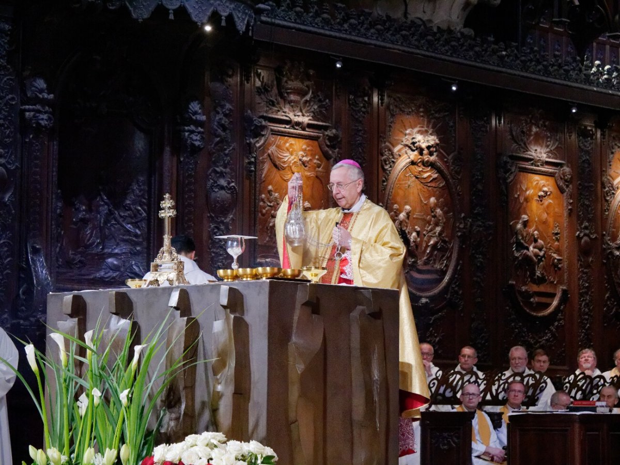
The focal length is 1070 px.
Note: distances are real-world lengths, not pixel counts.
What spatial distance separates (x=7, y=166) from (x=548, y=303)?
22.6 feet

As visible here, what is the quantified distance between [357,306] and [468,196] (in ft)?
26.5

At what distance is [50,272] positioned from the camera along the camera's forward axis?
9469mm

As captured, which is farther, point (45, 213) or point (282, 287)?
point (45, 213)

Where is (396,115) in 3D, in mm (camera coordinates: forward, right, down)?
(12047, 970, -1312)

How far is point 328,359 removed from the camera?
455cm

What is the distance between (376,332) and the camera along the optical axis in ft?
15.5

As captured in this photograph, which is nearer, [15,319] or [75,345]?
[75,345]

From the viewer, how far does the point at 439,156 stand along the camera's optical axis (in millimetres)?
12414

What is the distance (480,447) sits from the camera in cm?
962

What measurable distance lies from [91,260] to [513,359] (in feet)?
15.2

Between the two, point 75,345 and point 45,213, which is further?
point 45,213

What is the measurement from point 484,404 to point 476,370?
1.35 meters

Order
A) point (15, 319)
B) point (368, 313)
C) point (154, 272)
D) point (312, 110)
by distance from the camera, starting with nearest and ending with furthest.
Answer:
point (368, 313), point (154, 272), point (15, 319), point (312, 110)

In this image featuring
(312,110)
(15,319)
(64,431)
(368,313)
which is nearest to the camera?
(64,431)

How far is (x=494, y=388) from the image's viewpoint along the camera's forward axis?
34.5ft

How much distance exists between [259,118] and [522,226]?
3925 millimetres

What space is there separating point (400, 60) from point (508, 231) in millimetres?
2578

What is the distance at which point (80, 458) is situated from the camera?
11.8 feet

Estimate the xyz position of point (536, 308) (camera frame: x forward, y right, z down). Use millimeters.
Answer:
(13000, 2740, 915)

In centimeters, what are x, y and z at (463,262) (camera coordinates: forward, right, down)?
(1245, 177, 34)

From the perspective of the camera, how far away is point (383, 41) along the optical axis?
11.6 metres

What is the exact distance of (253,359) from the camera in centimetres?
433
